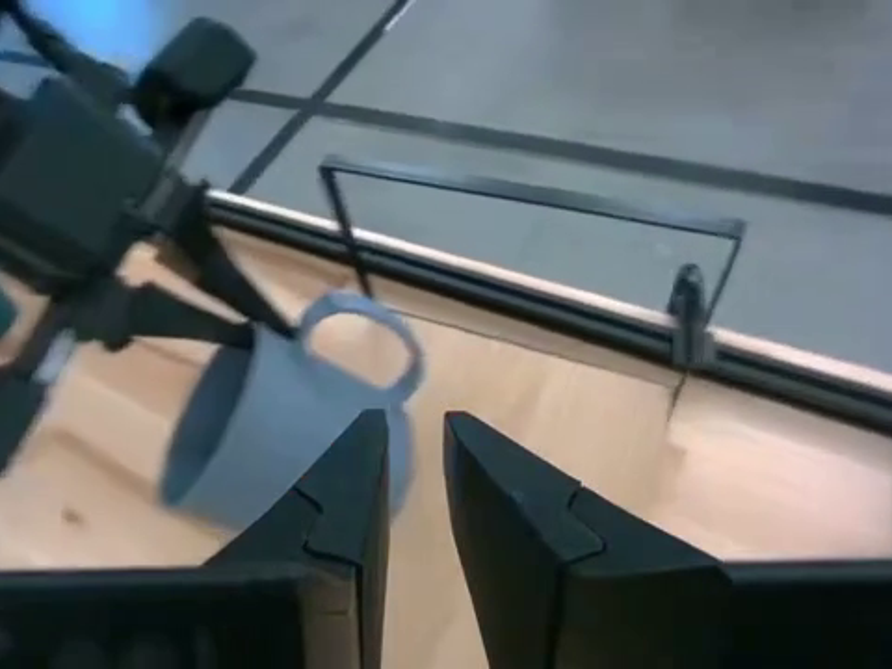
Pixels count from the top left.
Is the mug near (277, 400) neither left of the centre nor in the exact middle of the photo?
No

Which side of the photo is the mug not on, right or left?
Right

